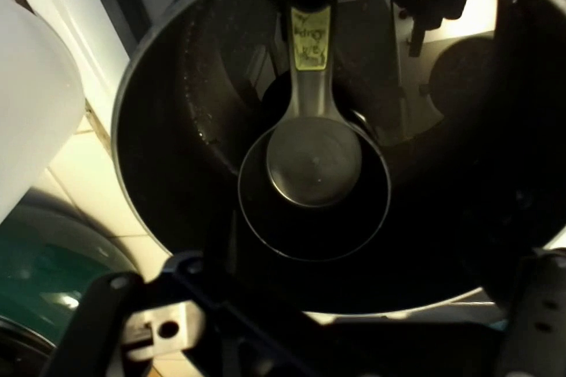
From this photo, how wide is the label at (310,24) (millimetres)?
15
